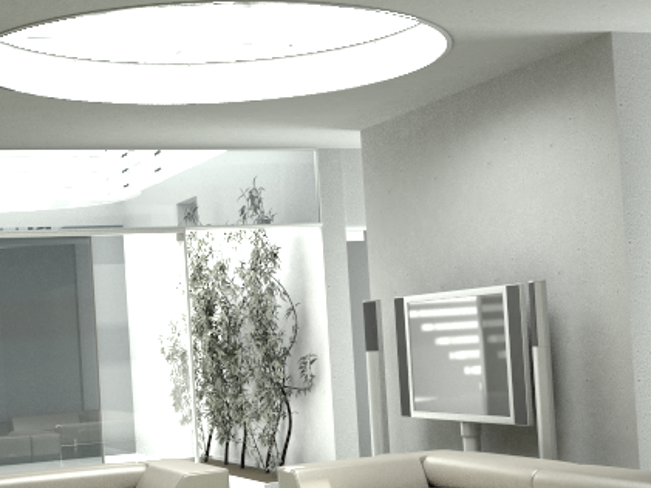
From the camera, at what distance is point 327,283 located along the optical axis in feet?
34.7

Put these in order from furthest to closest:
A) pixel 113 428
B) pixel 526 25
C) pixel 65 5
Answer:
pixel 113 428 > pixel 526 25 > pixel 65 5

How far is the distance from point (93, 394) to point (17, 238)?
1224 millimetres

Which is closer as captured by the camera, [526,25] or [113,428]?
[526,25]

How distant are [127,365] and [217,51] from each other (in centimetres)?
273

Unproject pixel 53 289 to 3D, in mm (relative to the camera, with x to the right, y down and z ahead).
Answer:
(-1921, 326, 9729)

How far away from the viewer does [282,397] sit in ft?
36.1

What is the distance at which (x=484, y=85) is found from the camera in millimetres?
8181

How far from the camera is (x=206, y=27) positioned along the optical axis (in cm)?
756

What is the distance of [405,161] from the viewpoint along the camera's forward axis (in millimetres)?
9195

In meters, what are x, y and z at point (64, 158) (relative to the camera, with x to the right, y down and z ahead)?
(-1.86, -0.61, 9.88)

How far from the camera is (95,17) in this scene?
7.21 metres

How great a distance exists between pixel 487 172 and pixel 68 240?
10.7ft

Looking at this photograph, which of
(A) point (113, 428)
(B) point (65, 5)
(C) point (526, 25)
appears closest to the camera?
(B) point (65, 5)

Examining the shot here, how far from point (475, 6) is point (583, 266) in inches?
66.5

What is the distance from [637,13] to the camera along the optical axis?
6587 millimetres

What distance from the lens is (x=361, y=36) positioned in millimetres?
8010

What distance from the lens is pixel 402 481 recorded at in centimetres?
715

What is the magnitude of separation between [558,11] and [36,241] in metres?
4.64

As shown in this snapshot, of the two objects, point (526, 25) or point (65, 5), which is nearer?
point (65, 5)

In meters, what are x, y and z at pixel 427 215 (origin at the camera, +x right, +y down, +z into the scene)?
(0.66, -0.18, 8.92)

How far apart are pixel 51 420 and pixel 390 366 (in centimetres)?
241
